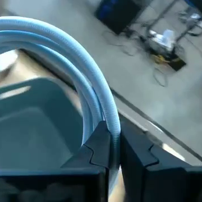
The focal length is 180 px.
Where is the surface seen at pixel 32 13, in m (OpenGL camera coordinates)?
(-0.735, 0.938, -1.925)

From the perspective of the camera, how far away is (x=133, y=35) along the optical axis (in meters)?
2.943

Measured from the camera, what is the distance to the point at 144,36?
3.075 metres

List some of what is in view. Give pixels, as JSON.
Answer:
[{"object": "ring", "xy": [109, 121]}]

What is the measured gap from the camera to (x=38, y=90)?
0.303 metres

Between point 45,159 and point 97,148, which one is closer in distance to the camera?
point 97,148

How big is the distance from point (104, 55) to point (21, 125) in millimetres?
2059

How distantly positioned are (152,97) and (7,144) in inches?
89.11

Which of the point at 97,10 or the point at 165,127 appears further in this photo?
the point at 97,10

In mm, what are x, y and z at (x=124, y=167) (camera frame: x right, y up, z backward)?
(12, -32, -90)

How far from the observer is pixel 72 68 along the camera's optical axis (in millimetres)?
110

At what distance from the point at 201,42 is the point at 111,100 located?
215.05 inches

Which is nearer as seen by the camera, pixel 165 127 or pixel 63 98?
pixel 63 98

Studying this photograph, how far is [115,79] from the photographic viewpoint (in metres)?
2.134

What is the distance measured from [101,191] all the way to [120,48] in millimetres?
2652

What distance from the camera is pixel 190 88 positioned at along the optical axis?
322.7cm

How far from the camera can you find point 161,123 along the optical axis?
2205 mm

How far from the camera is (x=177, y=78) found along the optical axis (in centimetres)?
313.0
